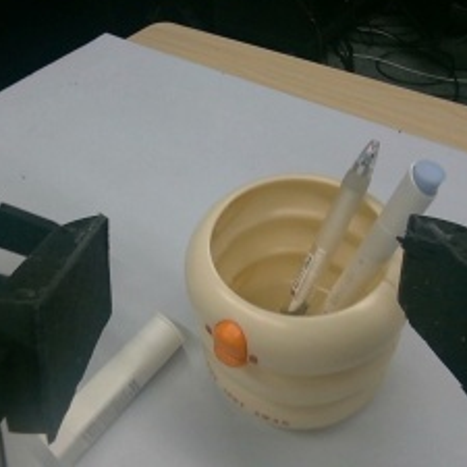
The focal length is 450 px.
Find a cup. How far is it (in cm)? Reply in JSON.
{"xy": [297, 366], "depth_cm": 17.3}
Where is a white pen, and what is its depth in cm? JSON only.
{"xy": [416, 191], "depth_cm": 15.3}
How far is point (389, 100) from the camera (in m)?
0.46
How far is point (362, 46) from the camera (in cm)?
167.0
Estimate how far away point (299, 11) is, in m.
1.43
